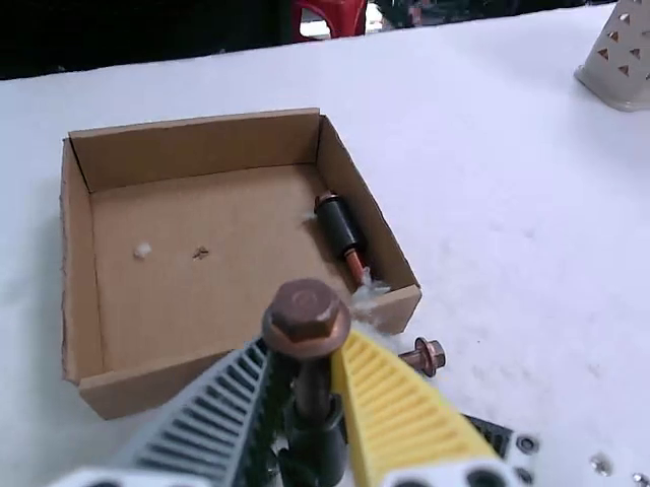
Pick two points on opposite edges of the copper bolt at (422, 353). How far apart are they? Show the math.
True size ≈ 1.8 cm
Endpoints: (414, 345), (437, 368)
Size in the image = √((437 - 414)² + (368 - 345)²) = 33 px
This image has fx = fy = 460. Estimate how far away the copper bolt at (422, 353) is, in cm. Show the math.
Depth = focal length × true size / size in the image = 460 × 1.8 / 33 = 25.1 cm
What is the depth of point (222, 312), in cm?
26.9
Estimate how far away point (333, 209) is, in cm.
29.6
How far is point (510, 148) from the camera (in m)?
0.37
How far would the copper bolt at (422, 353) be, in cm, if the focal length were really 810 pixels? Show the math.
Depth = focal length × true size / size in the image = 810 × 1.8 / 33 = 44.2 cm
